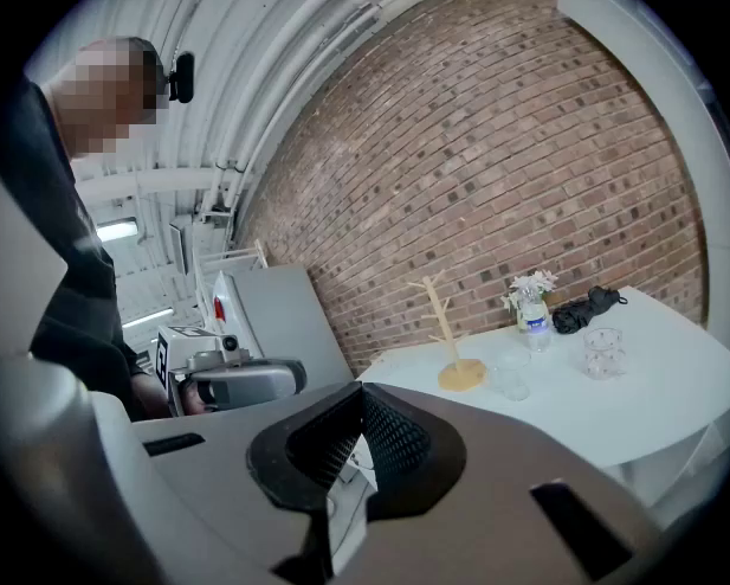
farther object (the tree at (449, 333) | the point at (292, 158)): the point at (292, 158)
closer to camera (the point at (347, 322) vs the point at (344, 229)): the point at (344, 229)
Euclidean distance the tree at (449, 333) to the point at (458, 394): 0.182 meters
the point at (489, 367) distance from lens: 0.474 meters
the point at (347, 322) / the point at (280, 153) distance: 1.476 meters
